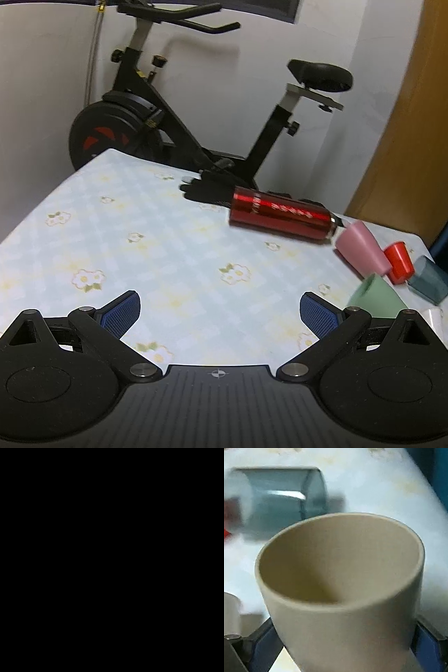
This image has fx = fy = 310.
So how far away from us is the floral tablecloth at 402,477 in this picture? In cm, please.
About 30.2 centimeters.
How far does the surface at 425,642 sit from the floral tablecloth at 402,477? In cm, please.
approx 22.5 centimeters
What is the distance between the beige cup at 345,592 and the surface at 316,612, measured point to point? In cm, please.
~5.6 centimeters
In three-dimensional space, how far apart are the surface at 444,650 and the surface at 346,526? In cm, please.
I'd say 6.5 centimeters.
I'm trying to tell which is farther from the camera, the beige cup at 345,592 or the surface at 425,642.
The beige cup at 345,592 lies farther out.
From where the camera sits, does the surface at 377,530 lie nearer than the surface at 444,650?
No.
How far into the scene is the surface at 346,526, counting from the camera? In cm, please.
That's 13.0 centimeters.
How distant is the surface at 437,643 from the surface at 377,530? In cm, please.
Roughly 5.2 centimeters.
